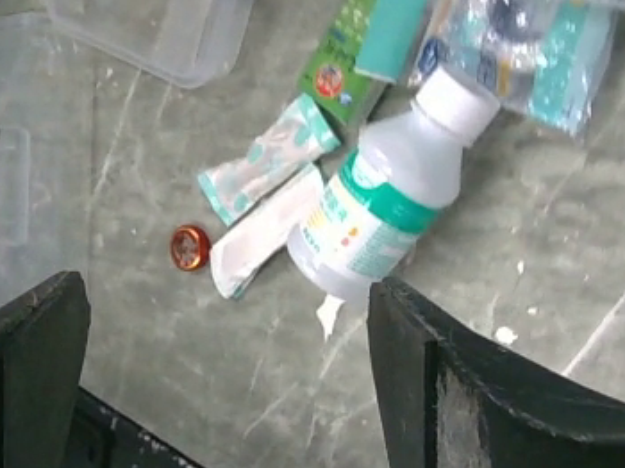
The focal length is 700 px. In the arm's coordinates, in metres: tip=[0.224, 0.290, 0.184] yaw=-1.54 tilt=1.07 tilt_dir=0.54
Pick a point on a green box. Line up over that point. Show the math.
Green box: at (341, 93)
Spot straight below the gripper: (537, 247)
Offset right in the image ≈ -0.077 m
Offset up in the image ≈ 0.064 m
Image right, in the arm's axes = (cos(yaw), sin(yaw)) = (cos(-1.54), sin(-1.54)) = (0.031, -1.000)
Image up, in the arm's axes = (-sin(yaw), cos(yaw)) = (1.000, 0.031)
Move = offset right × image right + offset up × image up = -0.077 × (0.031, -1.000) + 0.064 × (1.000, 0.031) = (0.062, 0.079) m
Target = tip + move = (0.224, 0.290) + (0.062, 0.079) = (0.286, 0.369) m
Length of the move = √(0.062² + 0.079²) = 0.100 m
Already lined up (within 0.02 m)? 0.100 ≥ 0.02, so no
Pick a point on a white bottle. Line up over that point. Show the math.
White bottle: at (393, 184)
Spot straight below the gripper: (537, 247)
Offset right in the image ≈ -0.038 m
Offset up in the image ≈ 0.024 m
Image right, in the arm's axes = (cos(yaw), sin(yaw)) = (cos(-1.54), sin(-1.54)) = (0.031, -1.000)
Image up, in the arm's axes = (-sin(yaw), cos(yaw)) = (1.000, 0.031)
Move = offset right × image right + offset up × image up = -0.038 × (0.031, -1.000) + 0.024 × (1.000, 0.031) = (0.023, 0.039) m
Target = tip + move = (0.224, 0.290) + (0.023, 0.039) = (0.247, 0.329) m
Length of the move = √(0.023² + 0.039²) = 0.045 m
Already lined up (within 0.02 m)? 0.045 ≥ 0.02, so no
